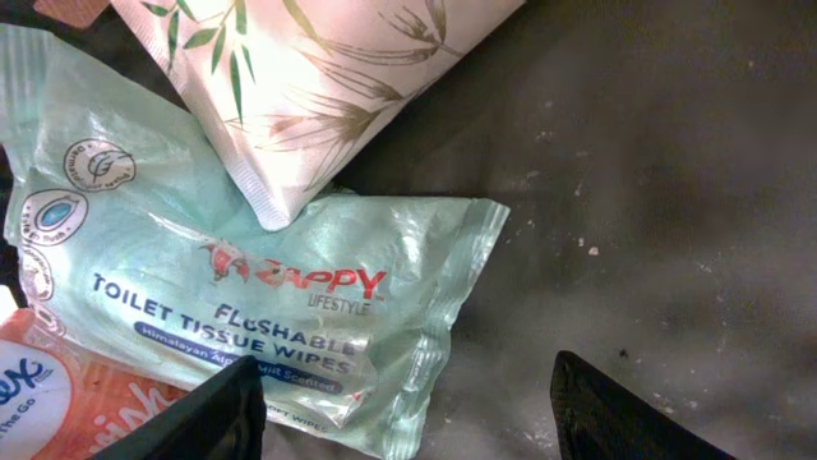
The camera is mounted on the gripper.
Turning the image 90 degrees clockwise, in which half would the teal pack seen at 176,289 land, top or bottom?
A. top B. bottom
A
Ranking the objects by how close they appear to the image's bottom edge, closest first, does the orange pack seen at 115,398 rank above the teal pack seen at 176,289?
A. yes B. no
A
